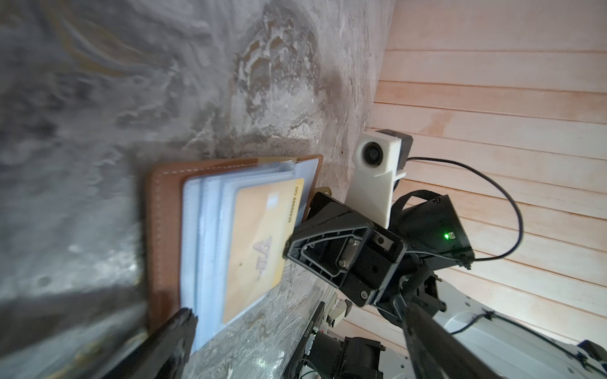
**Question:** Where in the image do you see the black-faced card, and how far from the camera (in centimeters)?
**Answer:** I don't see the black-faced card anywhere in the frame.

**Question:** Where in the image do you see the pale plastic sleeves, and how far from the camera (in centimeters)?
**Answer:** (203, 236), 9.6 cm

